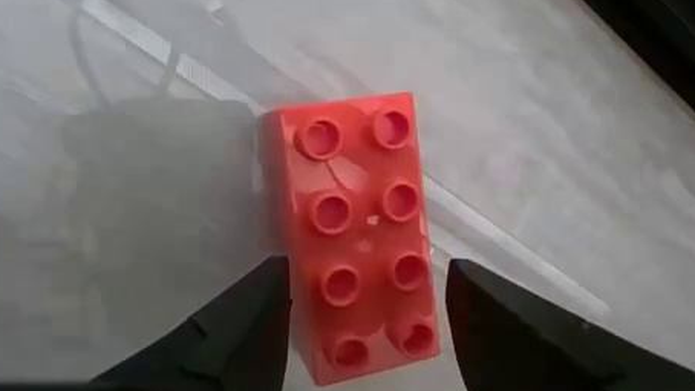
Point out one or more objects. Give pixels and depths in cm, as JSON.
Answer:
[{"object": "orange-red long brick", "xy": [352, 226], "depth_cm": 10.7}]

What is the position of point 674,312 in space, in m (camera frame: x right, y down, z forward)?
(0.110, 0.039, 0.172)

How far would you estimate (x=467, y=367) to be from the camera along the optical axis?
0.316 feet

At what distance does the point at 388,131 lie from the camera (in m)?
0.109

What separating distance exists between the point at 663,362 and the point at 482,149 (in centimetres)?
8.7

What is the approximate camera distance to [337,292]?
0.105 metres

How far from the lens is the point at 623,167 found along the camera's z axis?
16.0 centimetres

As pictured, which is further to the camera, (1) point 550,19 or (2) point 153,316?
(1) point 550,19

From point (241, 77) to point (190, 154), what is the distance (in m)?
0.023

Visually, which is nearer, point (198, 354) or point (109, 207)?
point (198, 354)

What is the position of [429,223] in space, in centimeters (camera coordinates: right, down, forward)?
(2.3, 0.8, 14.2)

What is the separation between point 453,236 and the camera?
0.145m

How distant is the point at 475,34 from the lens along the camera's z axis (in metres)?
0.141

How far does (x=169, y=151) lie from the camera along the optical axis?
12.0 cm

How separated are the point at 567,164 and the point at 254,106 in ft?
0.313

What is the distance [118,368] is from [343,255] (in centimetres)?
5.5

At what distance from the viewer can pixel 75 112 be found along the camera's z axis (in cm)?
11.3

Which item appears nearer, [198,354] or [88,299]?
[198,354]
